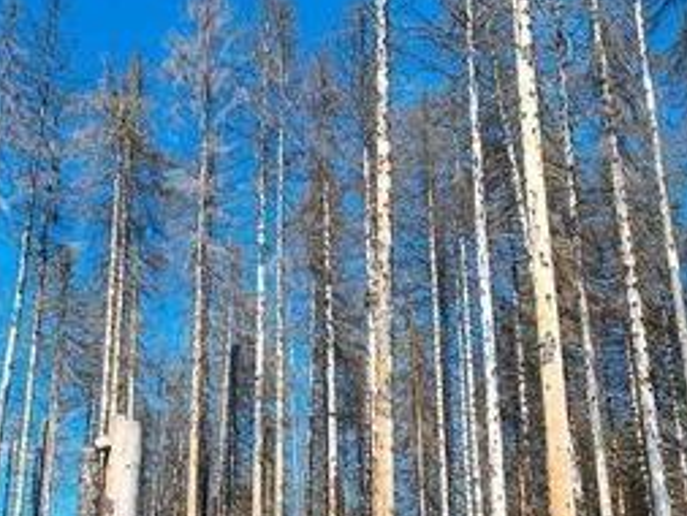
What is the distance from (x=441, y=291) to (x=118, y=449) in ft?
48.5

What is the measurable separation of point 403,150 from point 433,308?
3215 millimetres

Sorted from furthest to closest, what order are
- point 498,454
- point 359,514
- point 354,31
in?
point 359,514, point 354,31, point 498,454

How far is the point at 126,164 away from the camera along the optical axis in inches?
837

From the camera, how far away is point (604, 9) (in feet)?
54.0

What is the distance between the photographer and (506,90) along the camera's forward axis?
696 inches

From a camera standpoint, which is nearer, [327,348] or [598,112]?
[598,112]

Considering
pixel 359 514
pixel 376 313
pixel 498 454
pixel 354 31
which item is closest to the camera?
pixel 376 313

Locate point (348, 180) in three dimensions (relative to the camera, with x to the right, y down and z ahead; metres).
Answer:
(0.11, -1.54, 21.15)

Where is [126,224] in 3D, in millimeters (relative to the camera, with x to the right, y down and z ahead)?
(-4314, -672, 21137)

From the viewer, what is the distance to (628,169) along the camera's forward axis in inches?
704

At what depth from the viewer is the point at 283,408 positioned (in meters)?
20.5

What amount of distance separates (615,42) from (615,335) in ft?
23.1

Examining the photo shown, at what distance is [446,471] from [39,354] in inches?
358

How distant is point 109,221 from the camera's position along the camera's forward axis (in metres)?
22.0

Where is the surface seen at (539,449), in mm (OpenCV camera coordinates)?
(4263, 4174, 22984)

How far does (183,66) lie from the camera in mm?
21833

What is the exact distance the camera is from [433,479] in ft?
89.8

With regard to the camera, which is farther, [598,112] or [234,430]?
[234,430]

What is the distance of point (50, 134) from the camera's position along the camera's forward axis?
2120cm

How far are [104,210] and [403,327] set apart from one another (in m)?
7.48

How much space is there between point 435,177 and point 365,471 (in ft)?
25.0

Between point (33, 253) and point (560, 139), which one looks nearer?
point (560, 139)
